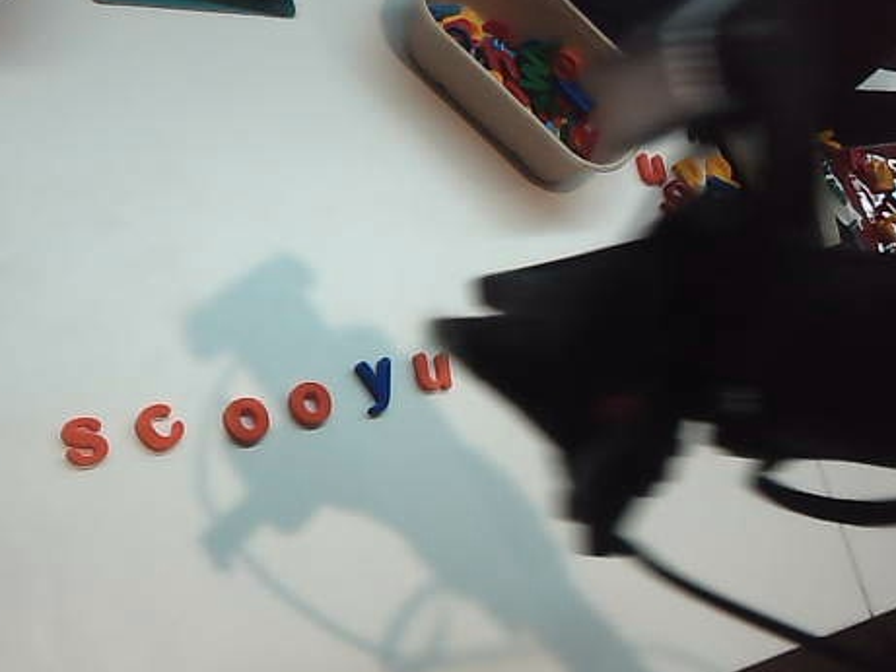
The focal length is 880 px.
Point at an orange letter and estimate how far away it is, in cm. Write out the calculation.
Position in the image: (82, 434)
Edges: (77, 417), (92, 466)
Apparent size = √((92 - 77)² + (466 - 417)²) = 51 px
True size ≈ 2.5 cm
Depth = focal length · true size / apparent size = 880 · 2.5 / 51 = 43.1 cm
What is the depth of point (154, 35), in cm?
52.4
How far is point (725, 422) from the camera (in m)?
0.248
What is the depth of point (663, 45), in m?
0.220
